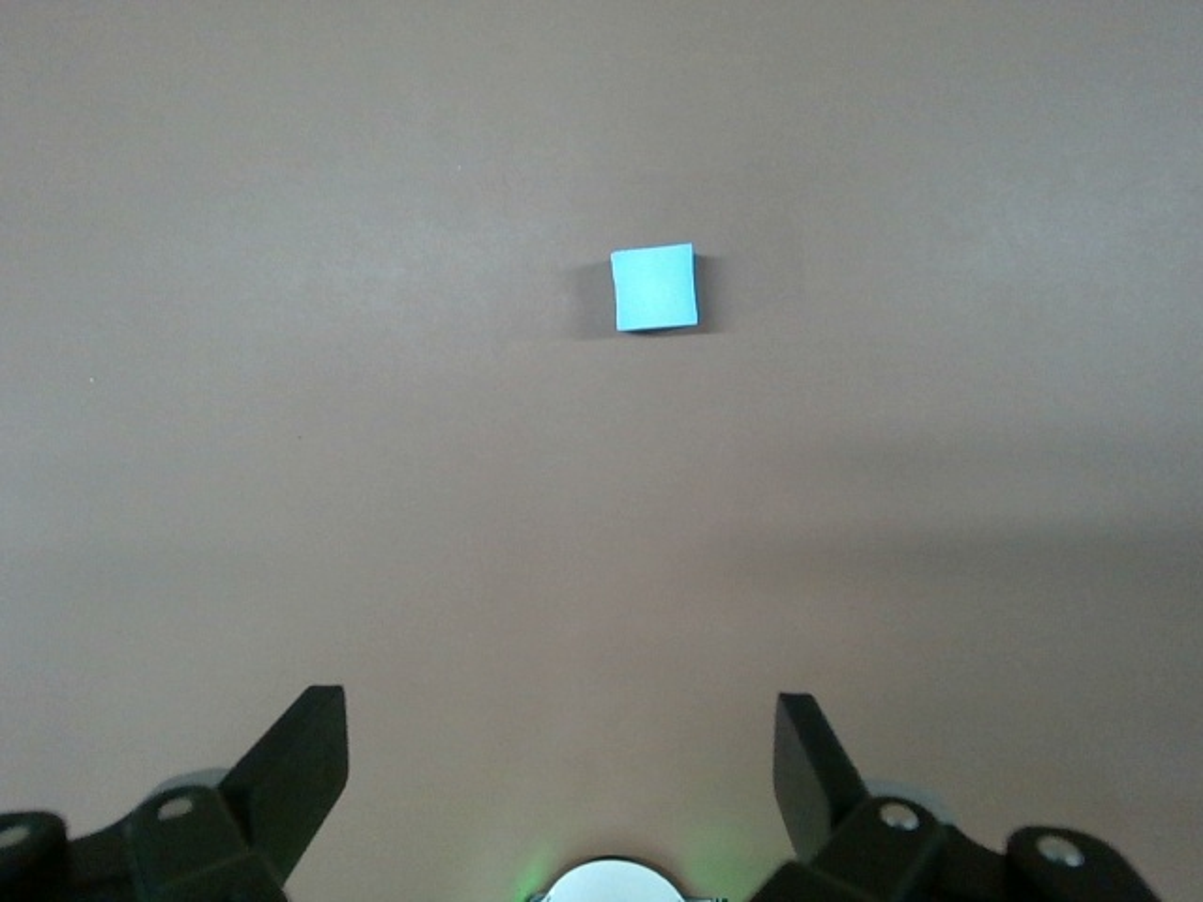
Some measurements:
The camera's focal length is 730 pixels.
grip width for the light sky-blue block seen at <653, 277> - 5.8 cm
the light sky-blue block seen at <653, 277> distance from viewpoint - 54.4 cm
